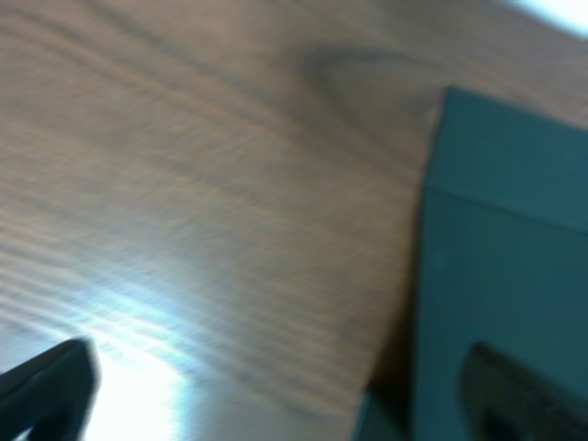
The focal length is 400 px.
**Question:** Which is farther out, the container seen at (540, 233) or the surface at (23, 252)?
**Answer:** The container seen at (540, 233).

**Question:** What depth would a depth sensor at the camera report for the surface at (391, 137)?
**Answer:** 0.307 m.

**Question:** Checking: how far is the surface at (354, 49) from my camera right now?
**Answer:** 0.301 m.

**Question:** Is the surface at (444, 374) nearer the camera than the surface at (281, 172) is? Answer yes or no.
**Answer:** Yes.

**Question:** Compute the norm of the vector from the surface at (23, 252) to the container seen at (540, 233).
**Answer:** 0.388 m.

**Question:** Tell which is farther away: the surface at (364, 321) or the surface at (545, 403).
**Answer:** The surface at (364, 321).

